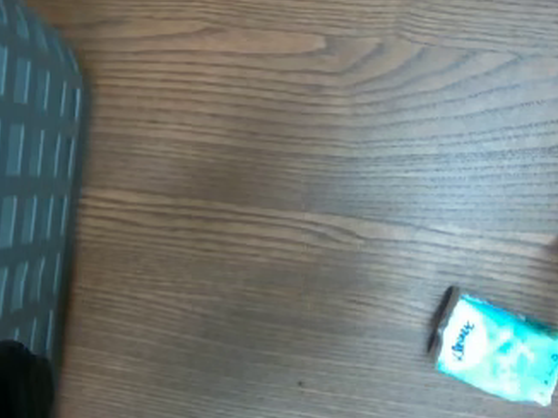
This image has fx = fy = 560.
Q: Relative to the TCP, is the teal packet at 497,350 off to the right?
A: yes
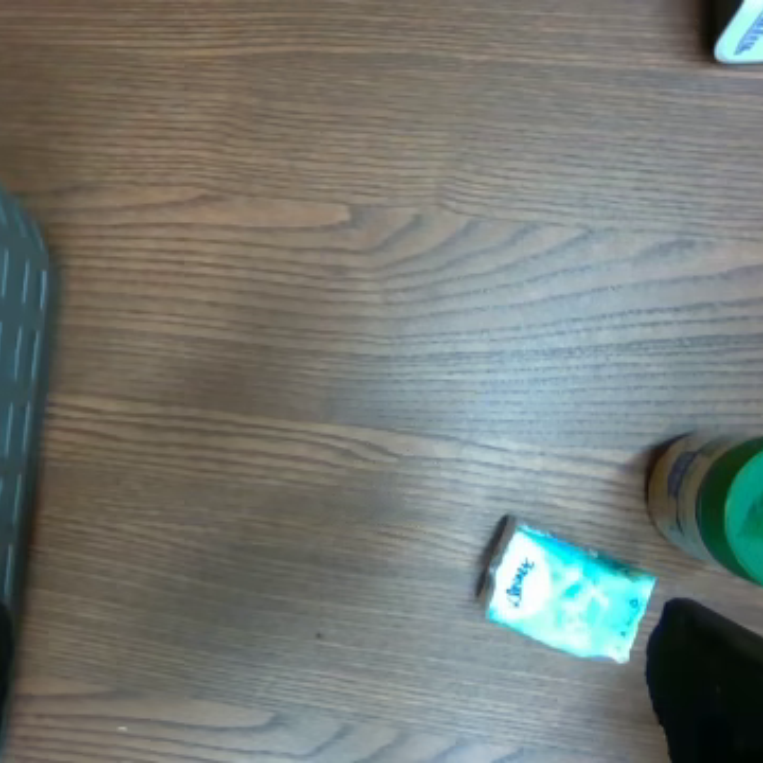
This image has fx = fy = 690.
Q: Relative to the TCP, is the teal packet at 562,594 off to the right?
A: yes
